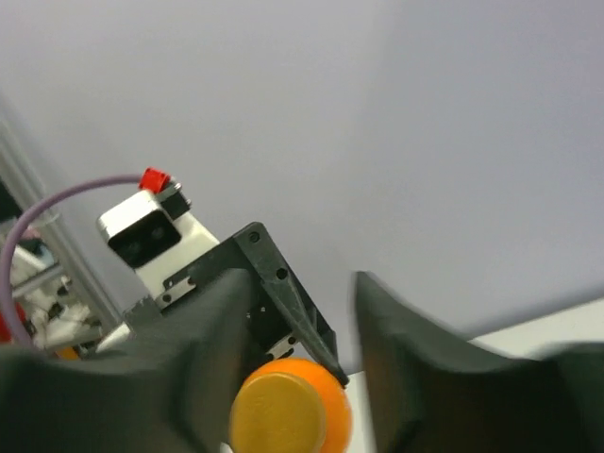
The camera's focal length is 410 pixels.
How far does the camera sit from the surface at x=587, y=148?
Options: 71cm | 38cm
71cm
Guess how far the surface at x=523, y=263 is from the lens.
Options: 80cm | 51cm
80cm
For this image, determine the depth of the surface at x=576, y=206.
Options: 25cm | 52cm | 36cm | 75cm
75cm
